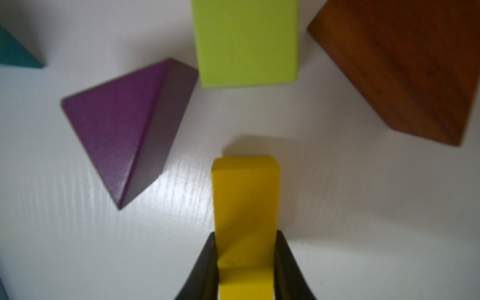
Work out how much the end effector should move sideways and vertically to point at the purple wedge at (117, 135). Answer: left: 4.6 cm / up: 6.4 cm
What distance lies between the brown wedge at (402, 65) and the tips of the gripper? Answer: 10.0 cm
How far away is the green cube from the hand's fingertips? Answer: 9.2 cm
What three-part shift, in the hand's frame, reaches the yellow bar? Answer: right: 0.1 cm / up: 3.6 cm / back: 0.4 cm
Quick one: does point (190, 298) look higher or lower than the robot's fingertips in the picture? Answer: lower
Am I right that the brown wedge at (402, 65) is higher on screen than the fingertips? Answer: yes
